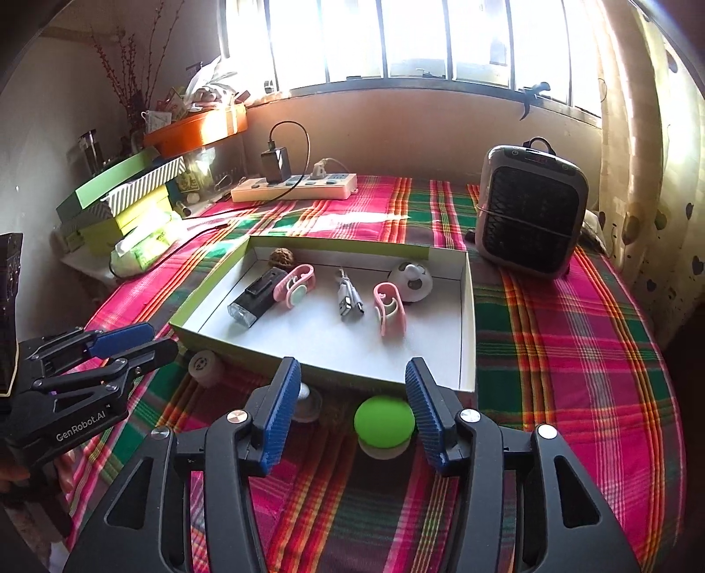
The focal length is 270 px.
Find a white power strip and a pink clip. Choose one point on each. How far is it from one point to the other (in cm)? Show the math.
White power strip: pixel (336, 186), depth ≈ 43.2 cm
Pink clip: pixel (387, 301), depth ≈ 23.4 cm
Gap across the image ≈ 19.8 cm
Depth gap = 43.2 − 23.4 = 19.8 cm
Total distance = √(gap across the image² + depth gap²) = √(19.8² + 19.8²) = 28.0 cm
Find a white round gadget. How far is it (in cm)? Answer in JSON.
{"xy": [206, 369], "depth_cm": 18.3}
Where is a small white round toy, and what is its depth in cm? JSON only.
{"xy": [412, 279], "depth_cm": 23.7}
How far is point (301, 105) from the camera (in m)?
0.529
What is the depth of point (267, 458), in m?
0.067
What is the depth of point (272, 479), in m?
0.138
